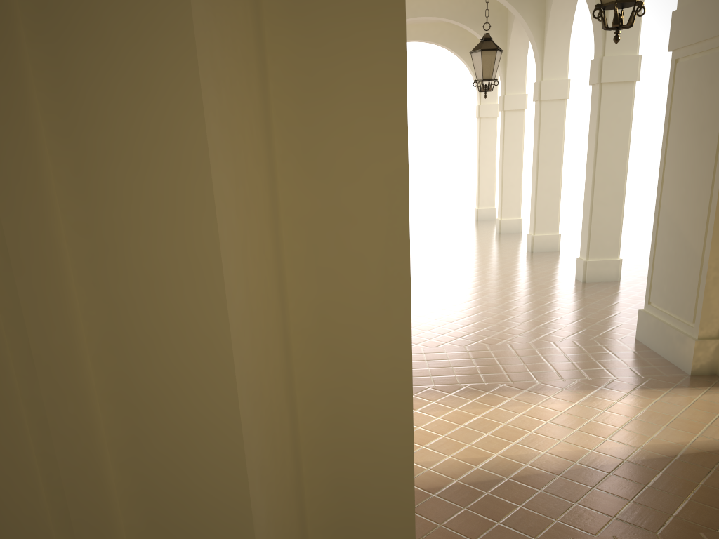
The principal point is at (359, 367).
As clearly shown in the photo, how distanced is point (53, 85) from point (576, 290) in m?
11.3

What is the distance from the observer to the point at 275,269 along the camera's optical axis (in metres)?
1.96

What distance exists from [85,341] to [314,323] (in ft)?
3.62

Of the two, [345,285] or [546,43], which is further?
[546,43]

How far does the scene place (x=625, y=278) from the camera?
12.2m

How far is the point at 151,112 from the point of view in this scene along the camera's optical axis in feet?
3.71

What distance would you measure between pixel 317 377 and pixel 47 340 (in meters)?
1.31

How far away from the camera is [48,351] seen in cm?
112

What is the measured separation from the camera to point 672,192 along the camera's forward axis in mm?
7438

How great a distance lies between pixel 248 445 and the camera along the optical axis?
140 cm

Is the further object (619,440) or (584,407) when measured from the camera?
(584,407)

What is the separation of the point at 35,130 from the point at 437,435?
5118 mm

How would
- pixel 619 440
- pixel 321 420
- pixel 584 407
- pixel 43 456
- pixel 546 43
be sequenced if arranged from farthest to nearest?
1. pixel 546 43
2. pixel 584 407
3. pixel 619 440
4. pixel 321 420
5. pixel 43 456

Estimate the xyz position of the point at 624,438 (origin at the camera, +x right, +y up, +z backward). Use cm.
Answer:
(245, -66, -568)

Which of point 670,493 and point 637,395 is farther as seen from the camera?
point 637,395

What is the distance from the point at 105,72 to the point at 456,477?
4.49m

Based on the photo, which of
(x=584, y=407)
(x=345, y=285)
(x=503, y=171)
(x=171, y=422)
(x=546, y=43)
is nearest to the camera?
(x=171, y=422)

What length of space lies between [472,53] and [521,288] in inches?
172

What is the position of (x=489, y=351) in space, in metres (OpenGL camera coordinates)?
(1.74, 0.21, -8.26)

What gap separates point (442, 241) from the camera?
1830 centimetres

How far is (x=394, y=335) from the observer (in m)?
2.31

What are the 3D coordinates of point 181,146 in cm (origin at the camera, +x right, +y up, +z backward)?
(-33, 41, -115)

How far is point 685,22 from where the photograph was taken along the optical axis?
6.91m
